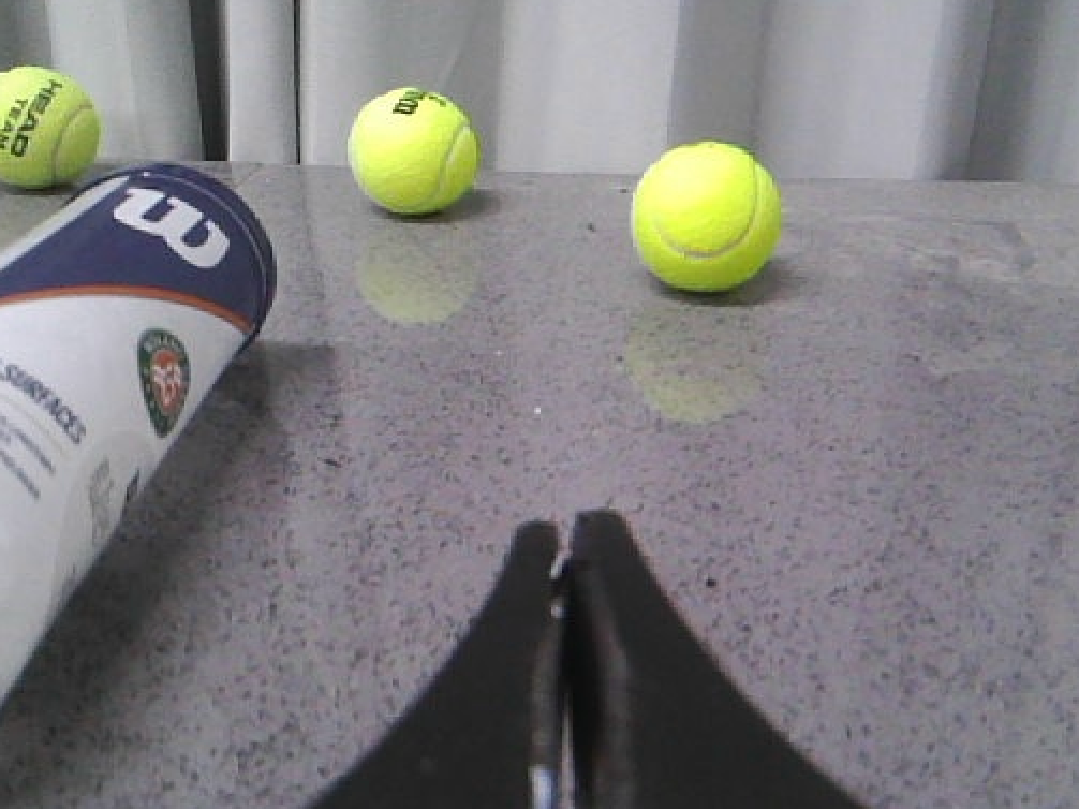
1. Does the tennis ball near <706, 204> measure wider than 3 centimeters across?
Yes.
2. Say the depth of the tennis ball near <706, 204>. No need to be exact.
45 centimeters.
